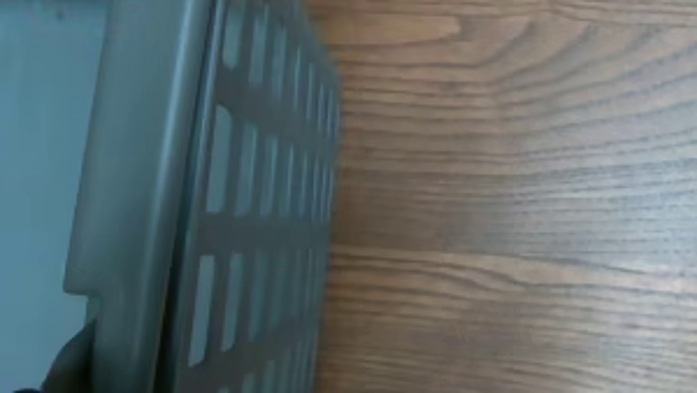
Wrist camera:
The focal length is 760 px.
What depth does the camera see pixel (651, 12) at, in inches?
Looks like 14.3in.
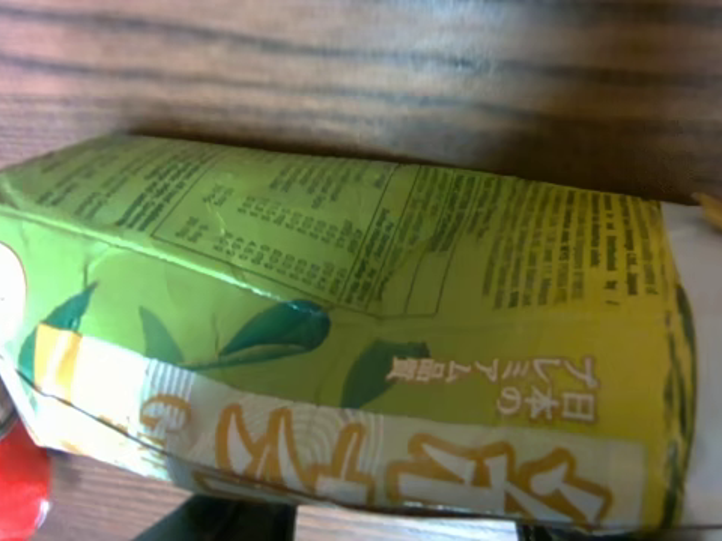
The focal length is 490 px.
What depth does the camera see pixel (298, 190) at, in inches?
Looks like 3.2in.
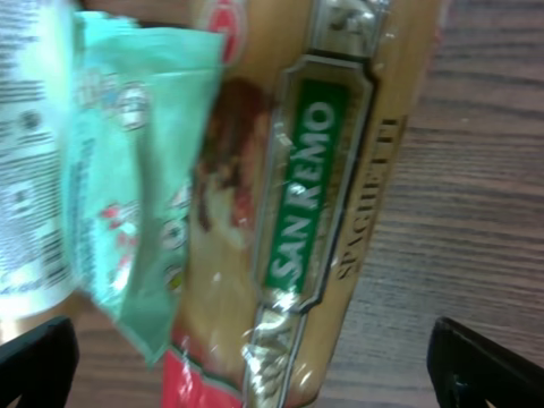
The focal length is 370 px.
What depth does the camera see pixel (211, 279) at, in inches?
Looks like 5.1in.
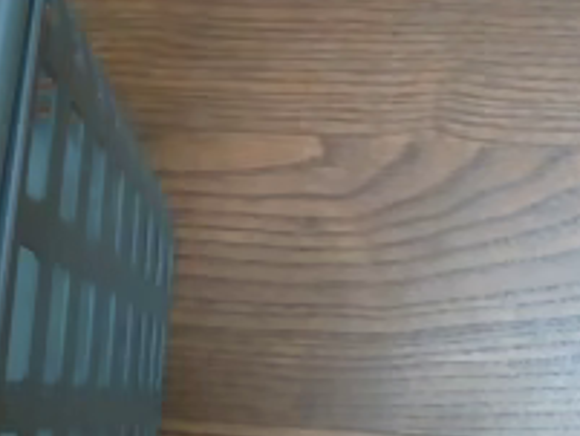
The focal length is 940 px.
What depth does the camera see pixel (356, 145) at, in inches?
Looks like 15.6in.
